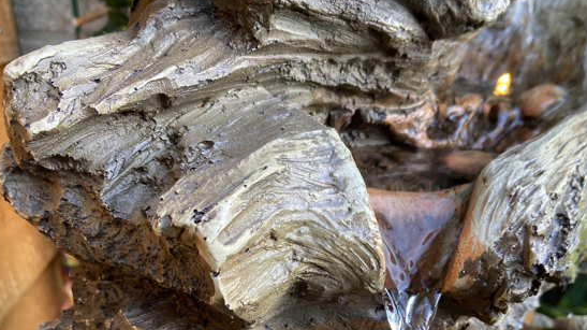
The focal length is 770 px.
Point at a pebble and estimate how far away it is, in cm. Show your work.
Pixel: (468, 161)
Opposite edges: (443, 161), (495, 156)
Span in the image = √((495 − 443)² + (161 − 156)²) = 52 px
Physical span ≈ 2.8 cm
Depth = focal length × physical span ÷ span in the image = 770 × 2.8 ÷ 52 = 41.5 cm
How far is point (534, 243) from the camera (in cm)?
33.4
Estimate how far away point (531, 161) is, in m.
0.350
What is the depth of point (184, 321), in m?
0.352
